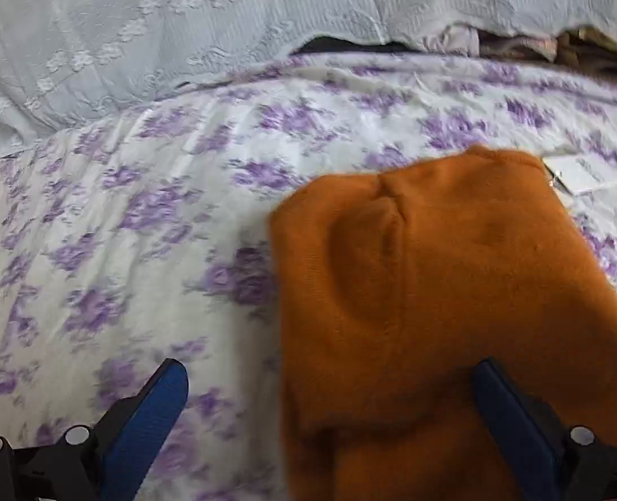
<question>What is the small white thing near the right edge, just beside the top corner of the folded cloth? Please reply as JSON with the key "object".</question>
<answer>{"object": "tag"}</answer>
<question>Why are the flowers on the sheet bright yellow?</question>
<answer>The flowers on the sheet are actually purple, not yellow.</answer>
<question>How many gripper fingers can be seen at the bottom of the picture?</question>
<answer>Two gripper fingers can be seen.</answer>
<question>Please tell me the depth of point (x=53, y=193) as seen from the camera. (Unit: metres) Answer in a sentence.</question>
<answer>I'd estimate 0.337m.</answer>
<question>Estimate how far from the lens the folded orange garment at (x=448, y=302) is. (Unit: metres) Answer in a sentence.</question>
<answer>Its depth is about 0.118m.</answer>
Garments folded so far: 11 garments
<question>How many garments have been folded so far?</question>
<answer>11 garments</answer>
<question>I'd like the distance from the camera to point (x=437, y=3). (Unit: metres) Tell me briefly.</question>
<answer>Approximately 0.395m.</answer>
